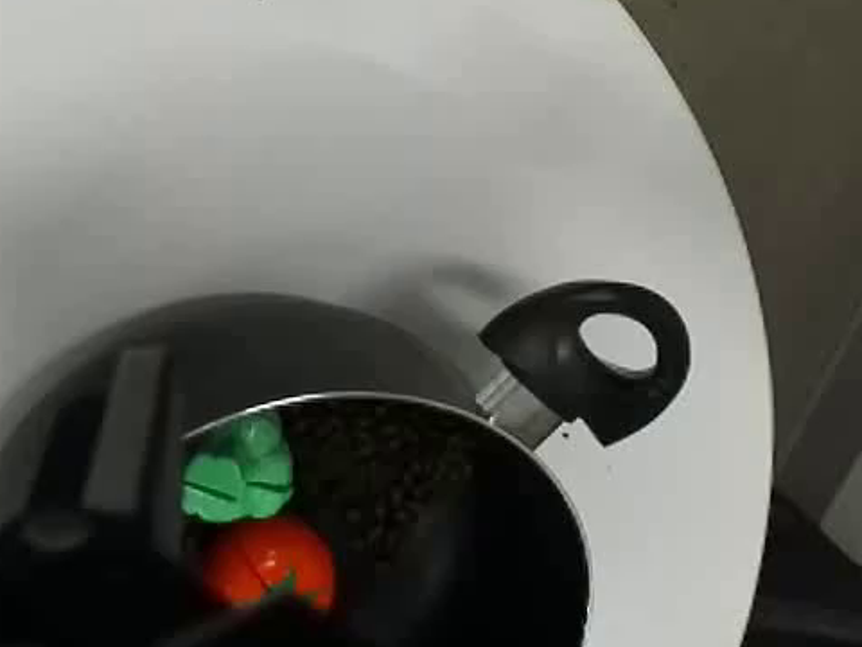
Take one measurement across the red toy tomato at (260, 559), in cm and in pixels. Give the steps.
Physical size ≈ 5.6 cm
Edge pixels: (204, 555), (333, 565)
Apparent size = sqrt((333 - 204)^2 + (565 - 555)^2) = 129 px
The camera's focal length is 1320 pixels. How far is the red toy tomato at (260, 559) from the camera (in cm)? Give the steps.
Depth = focal length * physical size / apparent size = 1320 * 5.6 / 129 = 57.3 cm
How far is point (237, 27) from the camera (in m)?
0.50
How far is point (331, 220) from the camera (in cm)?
53.9
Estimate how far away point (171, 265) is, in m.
0.53
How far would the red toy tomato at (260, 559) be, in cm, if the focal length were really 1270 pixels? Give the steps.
Depth = focal length * physical size / apparent size = 1270 * 5.6 / 129 = 55.1 cm
